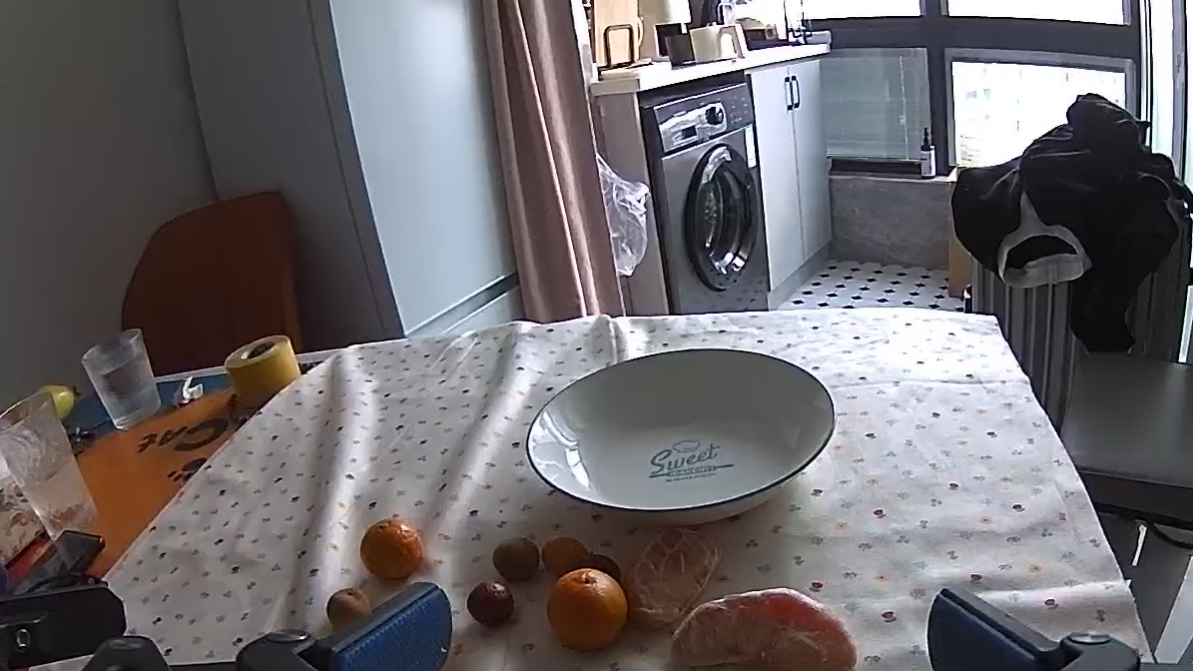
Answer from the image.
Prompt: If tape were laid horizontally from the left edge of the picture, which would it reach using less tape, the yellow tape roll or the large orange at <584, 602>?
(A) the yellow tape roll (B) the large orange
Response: (A)

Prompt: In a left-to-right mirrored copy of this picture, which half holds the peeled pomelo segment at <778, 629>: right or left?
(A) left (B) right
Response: (A)

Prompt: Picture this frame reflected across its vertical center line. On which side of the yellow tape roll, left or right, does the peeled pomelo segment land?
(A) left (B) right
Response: (A)

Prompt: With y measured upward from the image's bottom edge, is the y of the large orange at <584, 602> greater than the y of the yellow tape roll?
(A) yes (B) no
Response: (B)

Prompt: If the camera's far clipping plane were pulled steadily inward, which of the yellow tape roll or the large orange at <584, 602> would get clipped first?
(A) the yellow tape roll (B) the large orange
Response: (A)

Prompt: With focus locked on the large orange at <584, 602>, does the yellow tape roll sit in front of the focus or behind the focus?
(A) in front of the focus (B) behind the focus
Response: (B)

